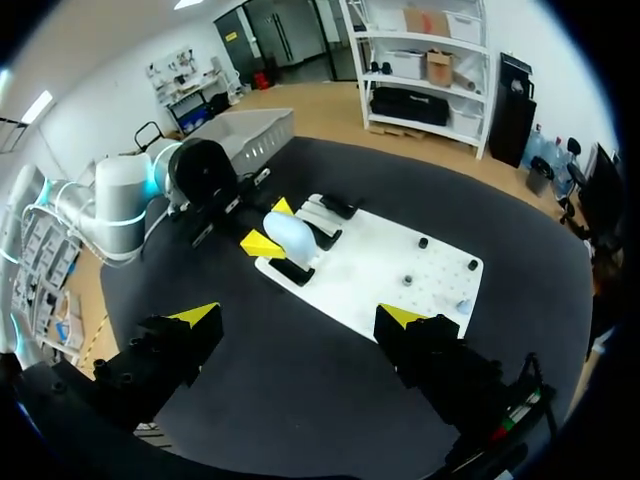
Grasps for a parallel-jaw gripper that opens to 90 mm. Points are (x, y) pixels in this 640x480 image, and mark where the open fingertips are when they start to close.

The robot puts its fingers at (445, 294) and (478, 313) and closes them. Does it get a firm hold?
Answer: Yes

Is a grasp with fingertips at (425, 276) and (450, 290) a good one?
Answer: No

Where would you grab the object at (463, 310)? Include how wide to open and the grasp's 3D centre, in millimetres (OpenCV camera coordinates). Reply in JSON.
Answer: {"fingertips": [[447, 303], [472, 317]], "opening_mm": 40, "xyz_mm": [180, 91, 188]}

